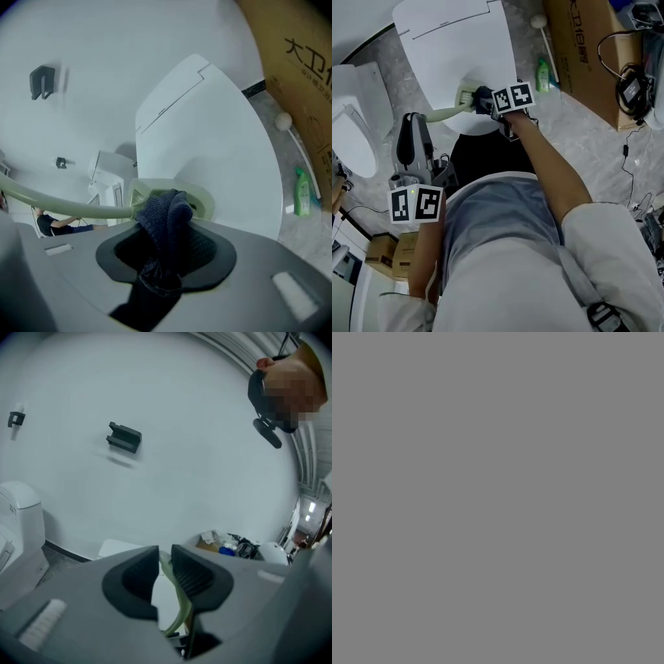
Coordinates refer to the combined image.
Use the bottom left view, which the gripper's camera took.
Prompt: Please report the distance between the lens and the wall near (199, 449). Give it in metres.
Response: 0.590 metres.

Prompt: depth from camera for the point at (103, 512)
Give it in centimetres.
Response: 59.0 centimetres.

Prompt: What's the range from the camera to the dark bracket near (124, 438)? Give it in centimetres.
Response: 47.1 centimetres.

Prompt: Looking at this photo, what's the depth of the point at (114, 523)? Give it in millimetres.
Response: 627 millimetres.

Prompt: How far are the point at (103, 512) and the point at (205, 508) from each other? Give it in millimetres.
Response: 750 millimetres.

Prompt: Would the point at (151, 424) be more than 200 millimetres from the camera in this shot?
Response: Yes.

